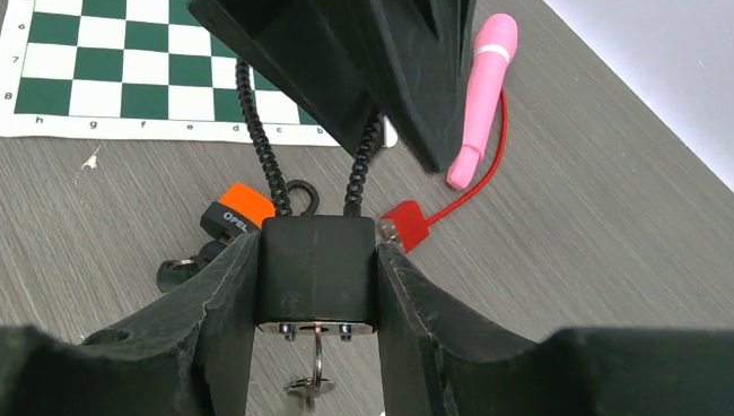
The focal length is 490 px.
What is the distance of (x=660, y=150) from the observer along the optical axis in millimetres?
591

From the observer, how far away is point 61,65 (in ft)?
1.22

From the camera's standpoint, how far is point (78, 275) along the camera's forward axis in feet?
1.01

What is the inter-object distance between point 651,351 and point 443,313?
0.06 metres

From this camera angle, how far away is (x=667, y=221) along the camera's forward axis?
1.752 feet

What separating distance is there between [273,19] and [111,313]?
245 millimetres

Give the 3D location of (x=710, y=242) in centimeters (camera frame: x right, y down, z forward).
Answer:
(36.0, 3.6, 54.2)

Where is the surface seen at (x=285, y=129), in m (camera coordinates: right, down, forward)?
(-0.072, -0.068, 0.419)

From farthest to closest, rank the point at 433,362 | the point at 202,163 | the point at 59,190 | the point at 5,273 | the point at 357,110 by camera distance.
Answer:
1. the point at 202,163
2. the point at 59,190
3. the point at 5,273
4. the point at 357,110
5. the point at 433,362

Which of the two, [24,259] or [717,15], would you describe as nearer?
[24,259]

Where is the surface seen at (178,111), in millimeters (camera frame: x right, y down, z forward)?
(-156, -80, 391)

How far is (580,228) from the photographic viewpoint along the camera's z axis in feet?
1.59

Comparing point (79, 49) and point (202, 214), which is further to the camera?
point (79, 49)

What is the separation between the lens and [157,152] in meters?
0.37

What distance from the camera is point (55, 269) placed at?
303 mm

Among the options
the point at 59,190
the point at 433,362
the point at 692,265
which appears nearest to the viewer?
the point at 433,362

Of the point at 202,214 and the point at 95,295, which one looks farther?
the point at 202,214

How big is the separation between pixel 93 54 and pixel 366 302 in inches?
14.86

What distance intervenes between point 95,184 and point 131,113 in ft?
0.23

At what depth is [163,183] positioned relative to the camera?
1.173 ft

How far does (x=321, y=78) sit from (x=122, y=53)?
1.052 ft

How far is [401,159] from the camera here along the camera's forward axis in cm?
45.0

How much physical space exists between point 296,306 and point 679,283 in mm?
489
